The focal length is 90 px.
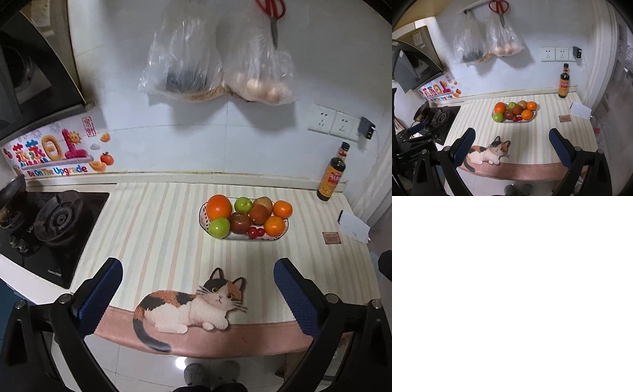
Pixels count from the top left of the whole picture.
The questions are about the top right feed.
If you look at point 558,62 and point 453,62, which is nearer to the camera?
point 558,62

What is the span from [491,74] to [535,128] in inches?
17.63

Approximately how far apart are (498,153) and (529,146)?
0.163 metres

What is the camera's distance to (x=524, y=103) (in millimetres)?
553

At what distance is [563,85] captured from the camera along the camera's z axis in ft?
1.721

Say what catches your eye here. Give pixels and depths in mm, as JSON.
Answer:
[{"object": "folded white paper", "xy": [579, 110], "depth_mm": 468}, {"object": "gas hob", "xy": [439, 118], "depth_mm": 679}, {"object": "dark sauce bottle", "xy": [564, 83], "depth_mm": 508}, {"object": "oval white dish", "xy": [534, 115], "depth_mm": 521}, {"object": "brown coaster", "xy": [564, 118], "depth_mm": 487}]

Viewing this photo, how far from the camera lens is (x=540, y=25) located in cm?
34.1

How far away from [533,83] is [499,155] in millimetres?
503

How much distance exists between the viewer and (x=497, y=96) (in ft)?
2.406

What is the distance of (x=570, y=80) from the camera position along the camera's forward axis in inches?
22.20

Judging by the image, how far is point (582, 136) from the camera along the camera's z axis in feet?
1.231

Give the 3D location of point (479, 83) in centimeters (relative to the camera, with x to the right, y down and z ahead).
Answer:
(-24.7, -14.4, 66.9)

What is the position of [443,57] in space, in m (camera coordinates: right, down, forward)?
(-0.511, -0.333, 0.500)

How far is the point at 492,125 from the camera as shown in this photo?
0.561 m

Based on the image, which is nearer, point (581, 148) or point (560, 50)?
point (581, 148)

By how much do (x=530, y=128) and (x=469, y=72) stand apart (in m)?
0.556

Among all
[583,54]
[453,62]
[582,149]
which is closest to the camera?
[582,149]

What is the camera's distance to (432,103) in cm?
91.3
